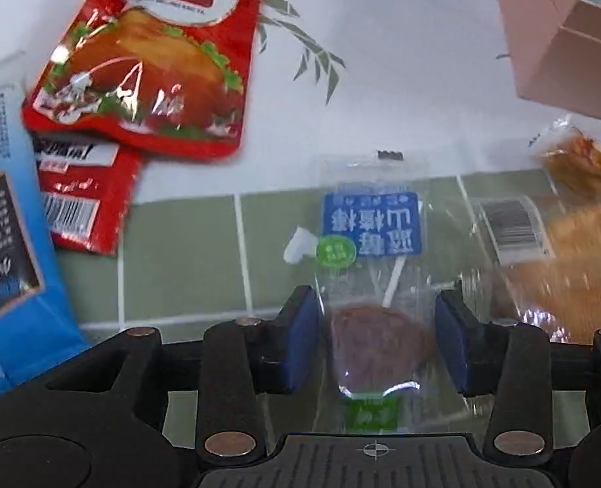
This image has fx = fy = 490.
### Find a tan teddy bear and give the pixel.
not visible

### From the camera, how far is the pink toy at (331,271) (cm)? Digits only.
not visible

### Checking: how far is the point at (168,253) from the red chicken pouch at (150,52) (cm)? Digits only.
9.0

